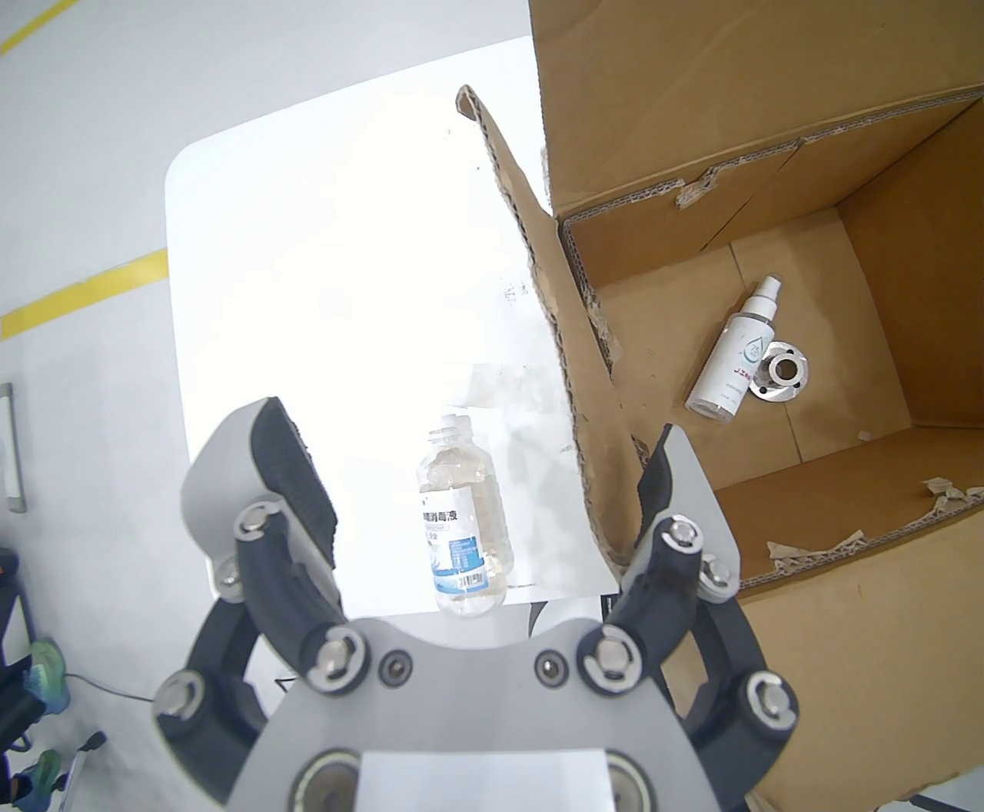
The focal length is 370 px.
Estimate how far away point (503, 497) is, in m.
0.376
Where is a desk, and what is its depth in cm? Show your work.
Location: (307, 267)
Edge pixels: (336, 93), (415, 611)
Apparent size = sqrt((415 - 336)^2 + (611 - 93)^2) = 524 px
Physical size ≈ 58.6 cm
Distance = focal length * physical size / apparent size = 370 * 58.6 / 524 = 41.4 cm
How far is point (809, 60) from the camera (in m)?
0.149
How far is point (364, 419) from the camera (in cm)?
39.6
